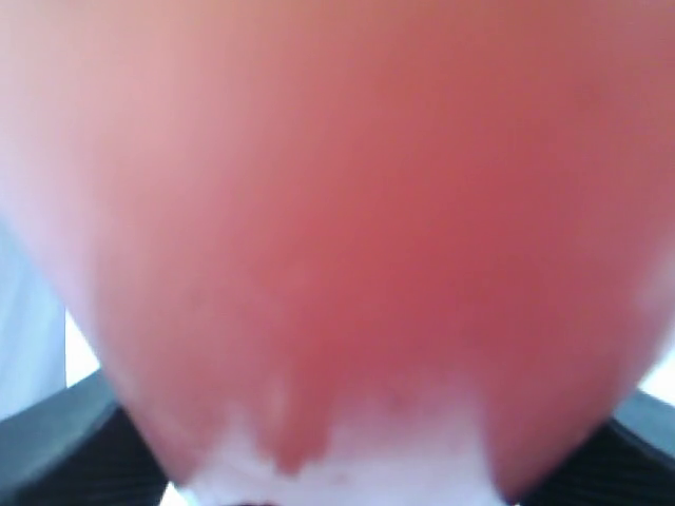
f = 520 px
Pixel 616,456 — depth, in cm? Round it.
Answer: 7 centimeters.
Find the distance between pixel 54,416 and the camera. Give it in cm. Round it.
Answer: 7 centimeters.
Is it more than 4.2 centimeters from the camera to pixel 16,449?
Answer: Yes.
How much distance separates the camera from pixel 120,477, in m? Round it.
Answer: 0.08 meters.
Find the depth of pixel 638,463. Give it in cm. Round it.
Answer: 7 centimeters.
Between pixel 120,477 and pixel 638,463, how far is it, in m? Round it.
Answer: 0.07 meters.
